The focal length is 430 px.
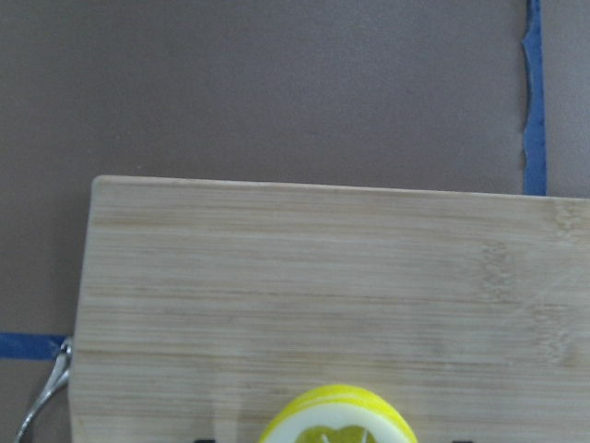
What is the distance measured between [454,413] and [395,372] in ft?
0.090

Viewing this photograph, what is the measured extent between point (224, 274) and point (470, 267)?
3.82 inches

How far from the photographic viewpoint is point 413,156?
190 millimetres

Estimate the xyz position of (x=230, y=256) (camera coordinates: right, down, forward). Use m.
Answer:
(-0.025, 0.014, 0.166)

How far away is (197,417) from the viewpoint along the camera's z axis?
0.158 metres

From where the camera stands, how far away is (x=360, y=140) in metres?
0.190

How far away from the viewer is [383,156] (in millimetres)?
190

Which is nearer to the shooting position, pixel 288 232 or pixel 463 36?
pixel 288 232

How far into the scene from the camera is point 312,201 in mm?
170

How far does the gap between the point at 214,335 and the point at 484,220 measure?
116 mm

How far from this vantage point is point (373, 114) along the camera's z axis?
192 mm

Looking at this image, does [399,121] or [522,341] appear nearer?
[522,341]

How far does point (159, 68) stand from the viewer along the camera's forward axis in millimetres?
191

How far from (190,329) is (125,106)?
0.102 meters

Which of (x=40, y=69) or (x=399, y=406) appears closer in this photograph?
(x=399, y=406)

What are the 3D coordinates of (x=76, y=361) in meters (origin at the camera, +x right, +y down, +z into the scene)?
(-0.082, 0.053, 0.158)

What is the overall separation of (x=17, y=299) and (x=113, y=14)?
132mm

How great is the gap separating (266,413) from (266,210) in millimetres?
76

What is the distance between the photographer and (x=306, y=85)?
0.632 feet

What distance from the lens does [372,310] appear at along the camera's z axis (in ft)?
0.543

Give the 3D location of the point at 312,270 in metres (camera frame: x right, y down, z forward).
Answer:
(0.006, 0.020, 0.166)
